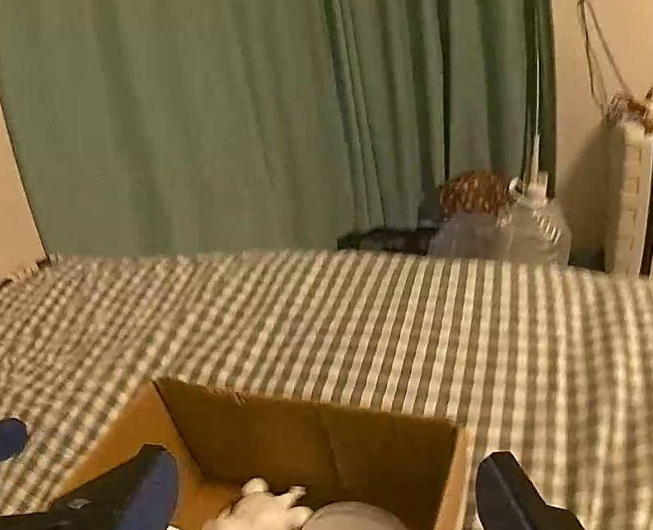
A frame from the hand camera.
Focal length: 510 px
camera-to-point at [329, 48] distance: 2.15 meters.
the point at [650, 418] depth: 0.33 meters.
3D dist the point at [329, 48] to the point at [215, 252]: 1.22 meters.
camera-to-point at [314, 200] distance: 2.07 meters.
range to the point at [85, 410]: 0.47 meters.
